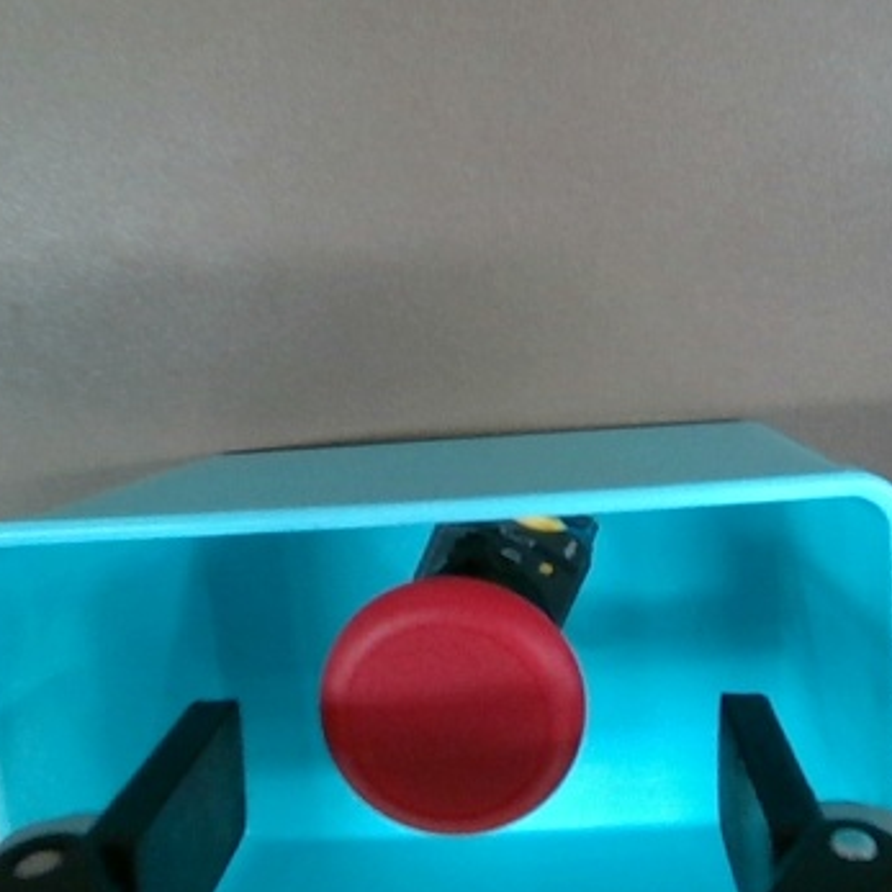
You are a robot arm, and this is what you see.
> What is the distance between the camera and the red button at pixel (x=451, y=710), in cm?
14.1 centimeters.
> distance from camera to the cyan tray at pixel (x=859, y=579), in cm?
15.7 centimeters.
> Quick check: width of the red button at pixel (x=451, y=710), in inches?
1.5 inches.
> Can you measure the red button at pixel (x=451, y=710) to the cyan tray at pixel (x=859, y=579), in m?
0.067 meters.
